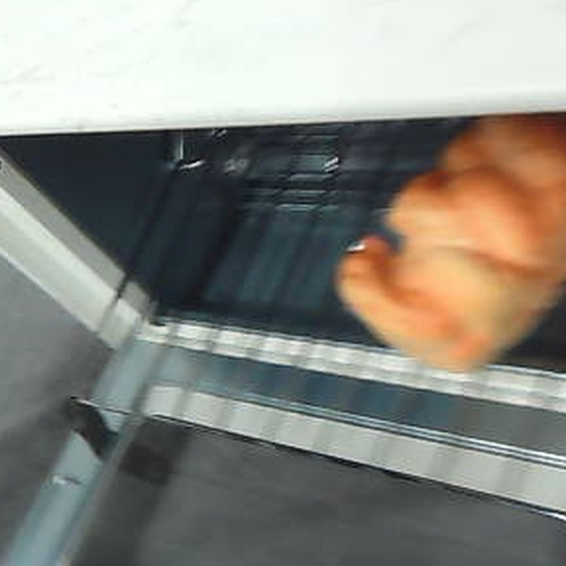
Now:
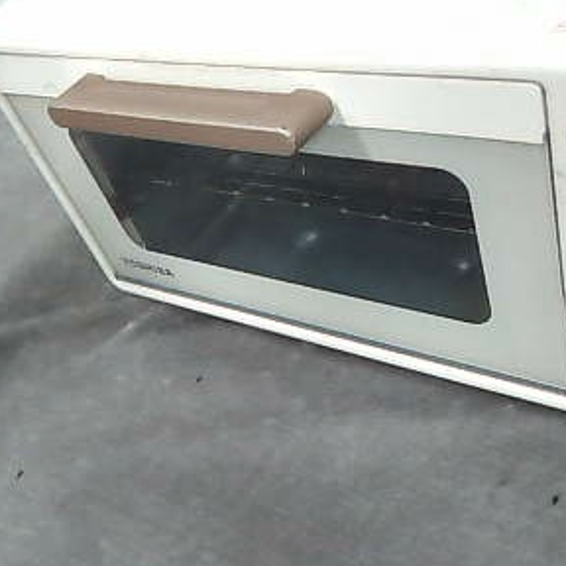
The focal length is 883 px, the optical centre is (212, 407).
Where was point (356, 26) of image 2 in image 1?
[382, 40]
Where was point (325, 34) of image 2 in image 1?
[335, 60]
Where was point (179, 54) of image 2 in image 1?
[129, 117]
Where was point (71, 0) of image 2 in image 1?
out of view
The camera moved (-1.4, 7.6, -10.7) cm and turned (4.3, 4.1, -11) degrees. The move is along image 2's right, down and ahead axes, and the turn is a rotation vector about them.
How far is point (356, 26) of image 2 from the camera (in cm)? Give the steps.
In image 1: (382, 40)
Lens distortion: small
Without the rotation = (382, 40) rotated by (-4.3, -4.1, 11) degrees = (372, 151)
Parallax in y = 151 - 26 = 125 px
Pixels from centre = 151 - 407 = -256 px
Depth = (focal length * move down - pixels from centre * move ahead) / parallax = (883 * 7.6 - (-256) * (-10.7)) / 125 = (6710.8 - 2739.2) / 125 = 3971.6 / 125 = 31.8 cm
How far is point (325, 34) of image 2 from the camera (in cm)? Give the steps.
In image 1: (335, 60)
Lens distortion: small
Without the rotation = (335, 60) rotated by (-4.3, -4.1, 11) degrees = (325, 160)
Parallax in y = 160 - 34 = 126 px
Pixels from centre = 160 - 407 = -247 px
Depth = (focal length * move down - pixels from centre * move ahead) / parallax = (883 * 7.6 - (-247) * (-10.7)) / 126 = (6710.8 - 2642.9) / 126 = 4067.9 / 126 = 32.3 cm
